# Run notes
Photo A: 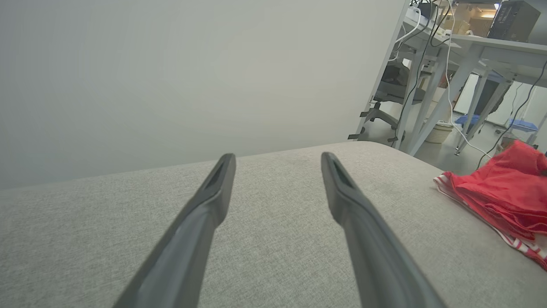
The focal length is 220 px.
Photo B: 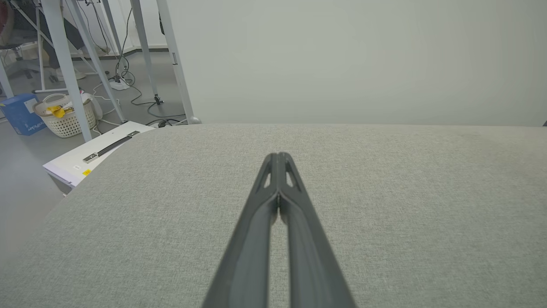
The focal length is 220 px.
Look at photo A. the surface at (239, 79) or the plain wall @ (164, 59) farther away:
The surface at (239, 79).
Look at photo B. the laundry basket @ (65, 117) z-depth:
906 mm.
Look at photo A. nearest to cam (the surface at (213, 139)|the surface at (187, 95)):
The surface at (187, 95).
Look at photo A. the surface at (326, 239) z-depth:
213 mm.
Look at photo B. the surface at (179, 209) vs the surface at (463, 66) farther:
The surface at (463, 66).
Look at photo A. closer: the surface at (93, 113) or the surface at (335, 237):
The surface at (335, 237).
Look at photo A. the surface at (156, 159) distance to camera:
461 mm.
